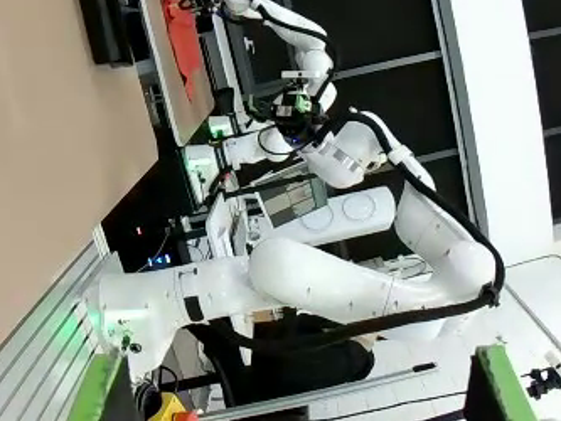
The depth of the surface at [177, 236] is 2.2 m.
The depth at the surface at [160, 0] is 2.1 m.
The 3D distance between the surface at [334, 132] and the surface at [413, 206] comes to 0.2 m.
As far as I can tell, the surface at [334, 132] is 1.2 m from the camera.
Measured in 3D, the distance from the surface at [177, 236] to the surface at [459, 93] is 3.2 m.
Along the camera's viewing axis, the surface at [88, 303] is 1.0 m out.
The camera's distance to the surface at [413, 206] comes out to 1.2 m.
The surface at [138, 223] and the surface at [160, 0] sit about 0.8 m from each other.
